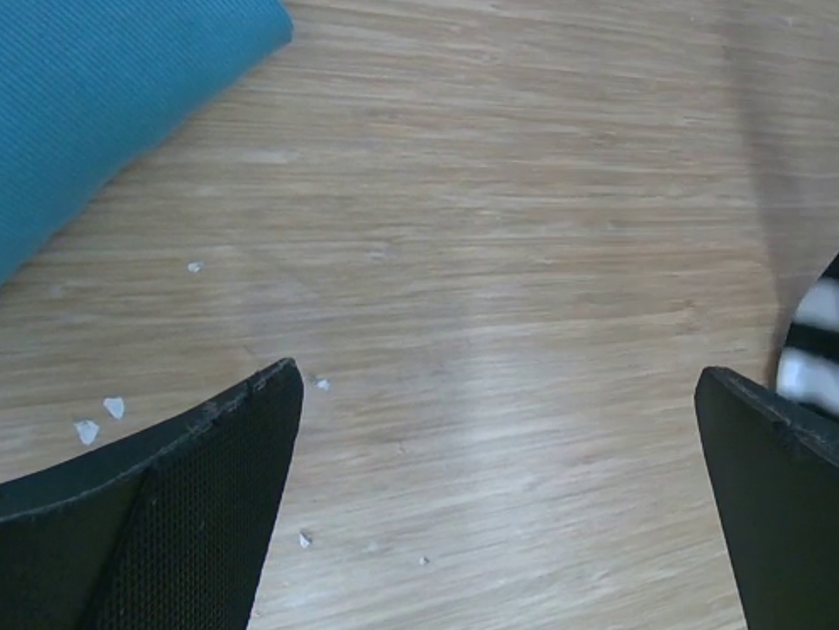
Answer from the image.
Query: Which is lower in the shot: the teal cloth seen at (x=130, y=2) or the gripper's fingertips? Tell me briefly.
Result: The gripper's fingertips are lower in the shot.
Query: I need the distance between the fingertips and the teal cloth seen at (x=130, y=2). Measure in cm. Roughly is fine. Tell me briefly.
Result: I'd put it at 15 cm.
